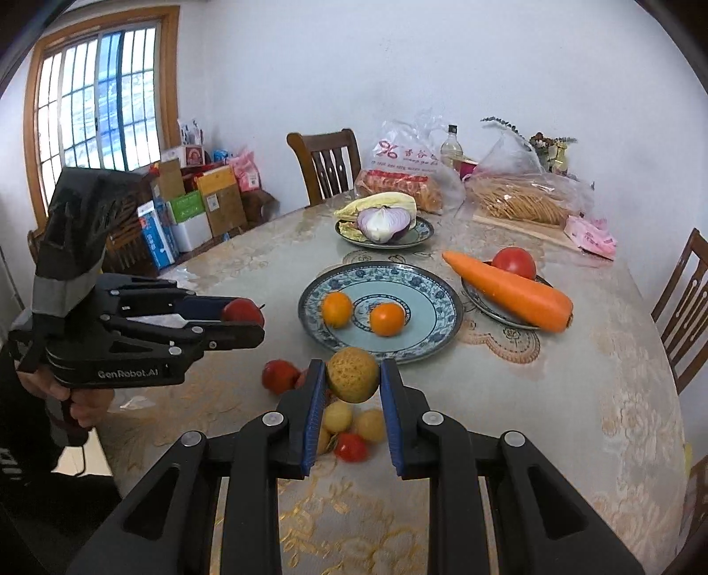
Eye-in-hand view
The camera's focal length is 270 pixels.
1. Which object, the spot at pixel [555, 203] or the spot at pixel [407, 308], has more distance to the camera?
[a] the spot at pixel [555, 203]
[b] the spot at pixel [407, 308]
a
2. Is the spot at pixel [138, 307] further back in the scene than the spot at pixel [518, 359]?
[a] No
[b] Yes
a
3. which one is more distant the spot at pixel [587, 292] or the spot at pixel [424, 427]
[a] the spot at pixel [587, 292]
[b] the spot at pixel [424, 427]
a
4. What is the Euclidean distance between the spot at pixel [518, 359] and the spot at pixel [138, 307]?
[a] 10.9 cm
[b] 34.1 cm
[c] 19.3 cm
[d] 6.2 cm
b
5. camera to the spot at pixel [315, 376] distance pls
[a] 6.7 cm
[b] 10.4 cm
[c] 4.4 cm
b
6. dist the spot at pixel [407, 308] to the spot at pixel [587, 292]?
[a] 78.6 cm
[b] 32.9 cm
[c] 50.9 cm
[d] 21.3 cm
b
